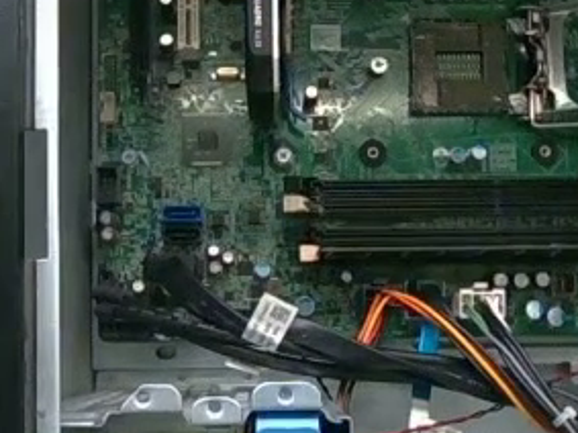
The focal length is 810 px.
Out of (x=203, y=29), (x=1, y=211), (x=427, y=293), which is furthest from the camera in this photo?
(x=203, y=29)

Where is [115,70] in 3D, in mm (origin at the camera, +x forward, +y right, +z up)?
(358, -75, 63)

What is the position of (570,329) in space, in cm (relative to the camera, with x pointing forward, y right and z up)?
(34.9, 12.1, -4.9)

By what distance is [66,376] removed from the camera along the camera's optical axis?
0.202 m

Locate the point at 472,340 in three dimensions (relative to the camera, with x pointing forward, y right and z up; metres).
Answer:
(0.296, 0.067, -0.046)

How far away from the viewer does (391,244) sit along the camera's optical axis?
337 mm

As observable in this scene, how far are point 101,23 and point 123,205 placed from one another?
0.081 metres

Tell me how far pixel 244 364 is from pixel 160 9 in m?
0.162

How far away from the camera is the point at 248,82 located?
11.46 inches

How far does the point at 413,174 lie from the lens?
0.356 metres

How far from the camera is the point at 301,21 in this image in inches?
14.36

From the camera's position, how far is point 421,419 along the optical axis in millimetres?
294

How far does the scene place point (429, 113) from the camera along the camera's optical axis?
0.359 metres

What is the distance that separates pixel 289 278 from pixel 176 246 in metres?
0.050

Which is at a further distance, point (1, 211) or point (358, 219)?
point (358, 219)

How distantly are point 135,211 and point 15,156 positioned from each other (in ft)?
0.511

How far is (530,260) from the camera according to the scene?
1.137ft

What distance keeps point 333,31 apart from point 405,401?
0.163m

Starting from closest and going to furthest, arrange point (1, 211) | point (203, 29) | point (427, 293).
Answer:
point (1, 211) → point (427, 293) → point (203, 29)

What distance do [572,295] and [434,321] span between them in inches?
3.12

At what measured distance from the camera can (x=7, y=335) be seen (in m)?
0.186

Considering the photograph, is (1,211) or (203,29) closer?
(1,211)
